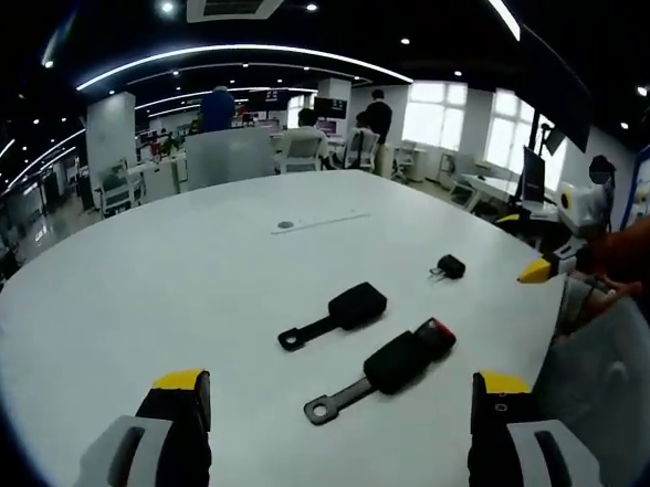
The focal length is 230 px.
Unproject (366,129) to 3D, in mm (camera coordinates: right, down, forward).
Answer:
(500, -1448, 2679)

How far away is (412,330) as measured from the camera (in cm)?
29.9

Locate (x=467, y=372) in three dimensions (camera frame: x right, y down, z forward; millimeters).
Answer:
(183, 164, 227)

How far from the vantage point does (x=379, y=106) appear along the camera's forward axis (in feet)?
9.45

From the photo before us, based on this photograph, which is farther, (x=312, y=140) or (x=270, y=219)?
(x=312, y=140)

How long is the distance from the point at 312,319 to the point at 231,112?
2.76 m

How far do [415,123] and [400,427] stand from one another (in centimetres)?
569.1

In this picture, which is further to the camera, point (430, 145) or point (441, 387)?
point (430, 145)

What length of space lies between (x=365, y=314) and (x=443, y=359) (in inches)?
4.97

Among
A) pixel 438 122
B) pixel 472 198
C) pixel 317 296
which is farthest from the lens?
pixel 438 122

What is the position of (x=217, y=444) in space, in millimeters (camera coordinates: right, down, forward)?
(-112, 194, 148)

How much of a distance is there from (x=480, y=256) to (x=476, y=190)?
1.90 metres

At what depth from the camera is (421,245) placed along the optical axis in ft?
1.74

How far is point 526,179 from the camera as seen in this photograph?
2.070 ft

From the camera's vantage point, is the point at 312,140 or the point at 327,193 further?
the point at 312,140

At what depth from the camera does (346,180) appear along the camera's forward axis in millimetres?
1067

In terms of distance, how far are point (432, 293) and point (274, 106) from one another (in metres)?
3.41

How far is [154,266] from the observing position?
40.8 centimetres

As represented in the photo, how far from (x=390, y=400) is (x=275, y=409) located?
0.12 metres

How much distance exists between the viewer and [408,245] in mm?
526

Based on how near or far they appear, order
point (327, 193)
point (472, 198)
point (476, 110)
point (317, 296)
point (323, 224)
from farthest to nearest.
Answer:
point (476, 110) → point (472, 198) → point (327, 193) → point (323, 224) → point (317, 296)

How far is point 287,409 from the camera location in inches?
7.76

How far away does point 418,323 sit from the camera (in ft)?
1.02
